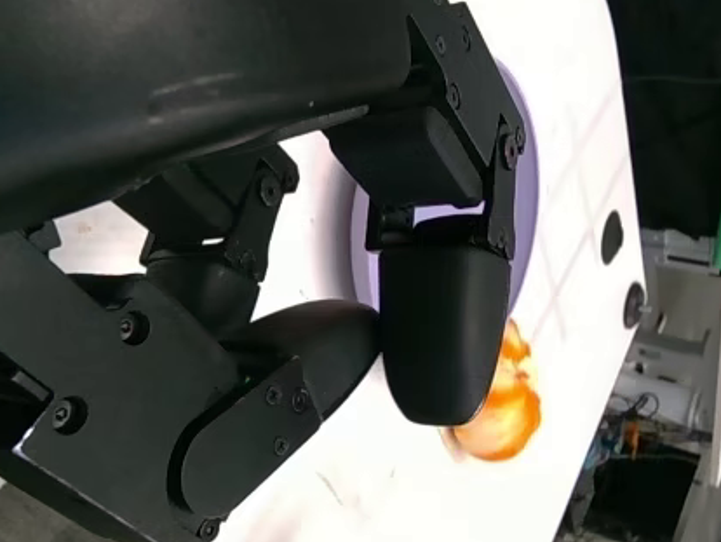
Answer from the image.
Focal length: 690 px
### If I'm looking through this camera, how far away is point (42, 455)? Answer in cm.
8.0 centimeters, roughly.

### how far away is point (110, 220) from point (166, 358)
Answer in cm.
~17.2 centimeters

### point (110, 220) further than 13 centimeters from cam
yes

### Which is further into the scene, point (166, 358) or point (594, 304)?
It would be point (594, 304).

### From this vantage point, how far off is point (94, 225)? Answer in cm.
About 24.9 centimeters.

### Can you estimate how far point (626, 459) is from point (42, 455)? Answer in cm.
About 276.5 centimeters apart.

